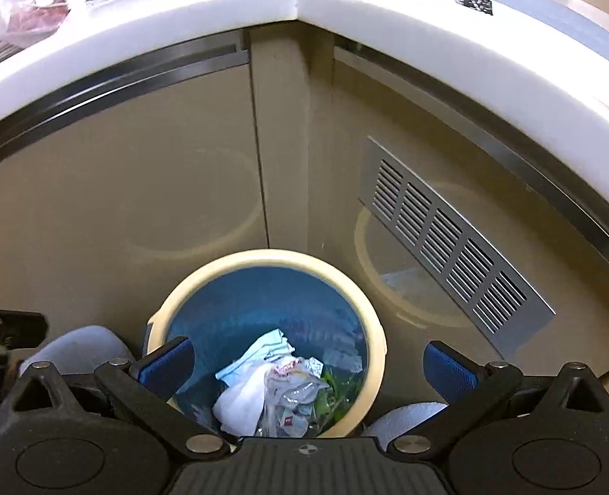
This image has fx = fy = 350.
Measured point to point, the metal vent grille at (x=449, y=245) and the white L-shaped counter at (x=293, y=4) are 28 cm apart.
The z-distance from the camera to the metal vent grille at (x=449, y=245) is 31 cm.
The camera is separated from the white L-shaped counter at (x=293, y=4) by 29 cm.
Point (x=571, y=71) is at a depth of 13 cm.
